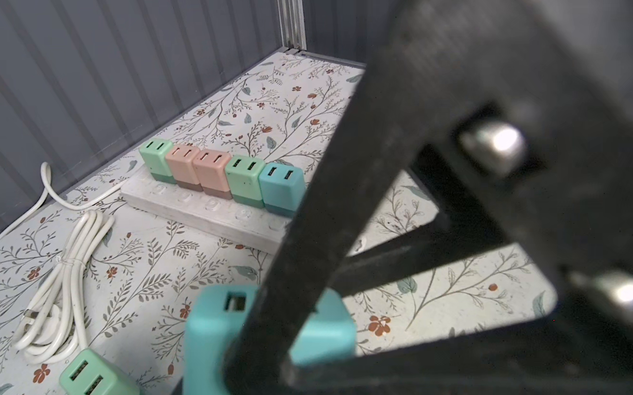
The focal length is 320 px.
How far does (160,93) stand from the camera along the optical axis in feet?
1.815

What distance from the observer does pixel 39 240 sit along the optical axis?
37.4 cm

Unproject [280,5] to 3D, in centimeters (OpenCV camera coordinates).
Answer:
(-8.4, -38.8, 70.5)

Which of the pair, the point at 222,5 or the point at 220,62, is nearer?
the point at 222,5

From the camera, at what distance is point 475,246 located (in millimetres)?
108

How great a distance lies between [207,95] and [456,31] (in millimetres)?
670

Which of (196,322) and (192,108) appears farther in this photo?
(192,108)

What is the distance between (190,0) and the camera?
0.539 meters

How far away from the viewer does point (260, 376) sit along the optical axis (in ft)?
0.200

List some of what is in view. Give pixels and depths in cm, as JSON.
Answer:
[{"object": "white strip", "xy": [203, 221], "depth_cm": 34.8}]

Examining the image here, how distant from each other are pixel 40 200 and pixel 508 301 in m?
0.608

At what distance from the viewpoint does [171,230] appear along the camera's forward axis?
0.374m

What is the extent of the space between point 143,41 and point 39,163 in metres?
0.242

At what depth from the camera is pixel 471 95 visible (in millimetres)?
39

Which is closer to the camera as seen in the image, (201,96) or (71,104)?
(71,104)

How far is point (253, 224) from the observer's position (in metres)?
0.331

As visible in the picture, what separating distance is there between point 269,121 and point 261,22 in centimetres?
29.2

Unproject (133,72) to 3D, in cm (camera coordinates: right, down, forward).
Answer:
(-30.6, -19.4, 50.0)
